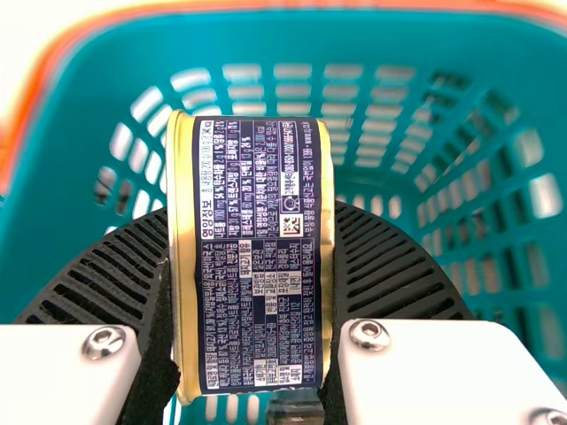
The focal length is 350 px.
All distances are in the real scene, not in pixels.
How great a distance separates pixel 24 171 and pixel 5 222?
0.02 metres

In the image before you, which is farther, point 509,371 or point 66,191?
point 66,191

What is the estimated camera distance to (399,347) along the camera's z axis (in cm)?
6.6

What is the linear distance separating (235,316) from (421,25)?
174mm

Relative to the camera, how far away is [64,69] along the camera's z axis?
16.5 cm

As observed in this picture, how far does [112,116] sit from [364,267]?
171 mm

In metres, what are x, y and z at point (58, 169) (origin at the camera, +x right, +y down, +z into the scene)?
(-0.106, -0.018, 0.161)

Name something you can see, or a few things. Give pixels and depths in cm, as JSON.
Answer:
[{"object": "can", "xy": [261, 266], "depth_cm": 10.4}]

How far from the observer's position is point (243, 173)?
0.339ft

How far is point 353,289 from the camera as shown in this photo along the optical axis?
0.09 metres

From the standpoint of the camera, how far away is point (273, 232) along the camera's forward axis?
0.10 metres

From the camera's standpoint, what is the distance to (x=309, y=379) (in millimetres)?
107

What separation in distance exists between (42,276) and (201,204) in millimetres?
100

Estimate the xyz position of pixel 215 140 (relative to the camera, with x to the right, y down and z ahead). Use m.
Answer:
(-0.020, -0.020, 0.103)

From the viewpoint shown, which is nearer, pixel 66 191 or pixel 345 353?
pixel 345 353

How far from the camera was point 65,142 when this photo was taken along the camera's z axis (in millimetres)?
165

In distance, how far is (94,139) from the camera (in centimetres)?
18.4

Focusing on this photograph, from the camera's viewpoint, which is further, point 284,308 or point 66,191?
point 66,191
